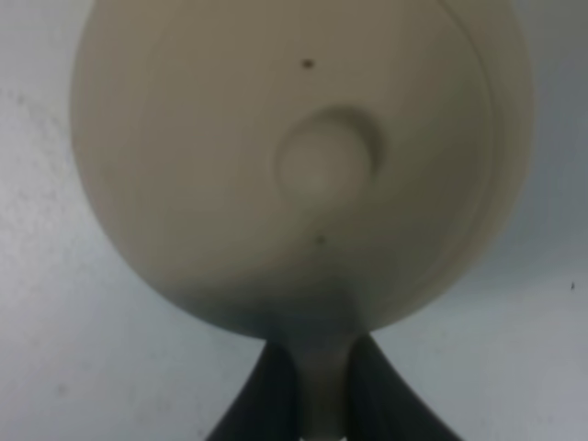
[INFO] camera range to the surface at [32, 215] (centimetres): 15.1
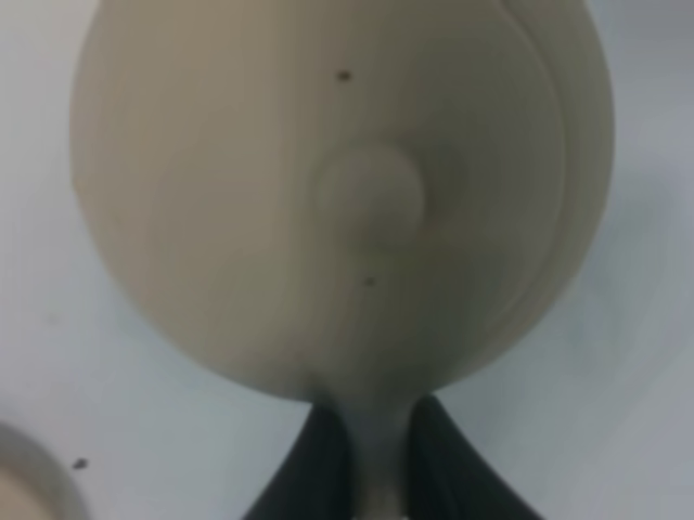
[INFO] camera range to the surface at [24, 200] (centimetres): 17.4
